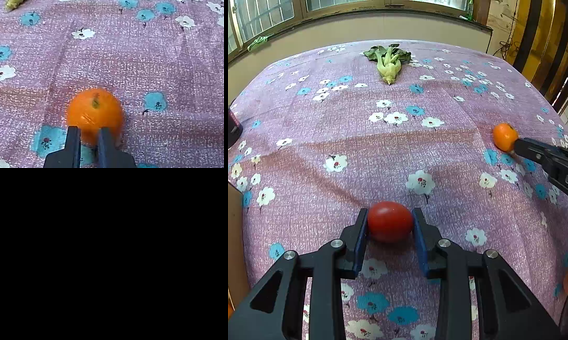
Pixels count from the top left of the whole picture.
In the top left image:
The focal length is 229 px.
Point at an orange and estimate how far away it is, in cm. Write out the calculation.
Position in the image: (95, 116)
Edges: (66, 122), (124, 111)
Apparent span = √((124 - 66)² + (122 - 111)²) = 59 px
Physical span ≈ 3.4 cm
Distance from the camera = focal length × physical span / apparent span = 229 × 3.4 / 59 = 13.2 cm
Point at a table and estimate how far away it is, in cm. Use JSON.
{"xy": [192, 60], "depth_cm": 17.1}
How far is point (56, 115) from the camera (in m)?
0.15
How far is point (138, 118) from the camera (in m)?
0.14
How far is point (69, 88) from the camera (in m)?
0.17
